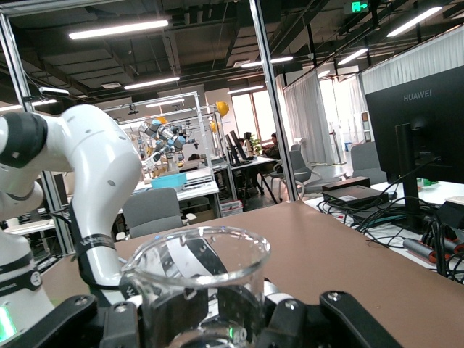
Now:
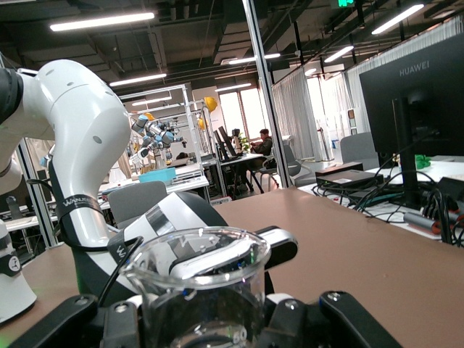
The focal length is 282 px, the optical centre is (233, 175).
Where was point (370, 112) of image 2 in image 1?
[376, 131]
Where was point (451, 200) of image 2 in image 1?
[449, 229]
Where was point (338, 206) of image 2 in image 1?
[342, 226]
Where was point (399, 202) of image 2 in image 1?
[402, 224]
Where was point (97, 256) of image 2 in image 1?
[110, 294]
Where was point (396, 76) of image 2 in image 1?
[401, 100]
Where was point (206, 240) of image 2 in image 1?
moved
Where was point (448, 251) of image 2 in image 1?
[441, 283]
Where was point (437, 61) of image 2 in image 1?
[439, 91]
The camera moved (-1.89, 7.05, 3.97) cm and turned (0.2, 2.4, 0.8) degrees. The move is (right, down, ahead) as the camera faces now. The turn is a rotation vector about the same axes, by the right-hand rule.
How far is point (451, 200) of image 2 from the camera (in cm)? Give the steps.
In image 1: (449, 229)
Lens distortion: small
Without the rotation = (449, 229) rotated by (-0.2, -2.4, -0.8) degrees = (432, 226)
Parallax in y = 226 − 200 = 26 px
Pixels from centre = 226 − 175 = 51 px
Depth = (focal length × move down − pixels from centre × move ahead) / parallax = (282 × 7.05 − 51 × 3.97) / 26 = (1988.1 − 202.47) / 26 = 1785.63 / 26 = 68.7 cm
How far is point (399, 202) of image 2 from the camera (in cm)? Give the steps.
In image 1: (402, 224)
Lens distortion: small
Without the rotation = (402, 224) rotated by (-0.2, -2.4, -0.8) degrees = (387, 222)
Parallax in y = 222 − 202 = 20 px
Pixels from centre = 222 − 175 = 47 px
Depth = (focal length × move down − pixels from centre × move ahead) / parallax = (282 × 7.05 − 47 × 3.97) / 20 = (1988.1 − 186.59) / 20 = 1801.51 / 20 = 90.1 cm
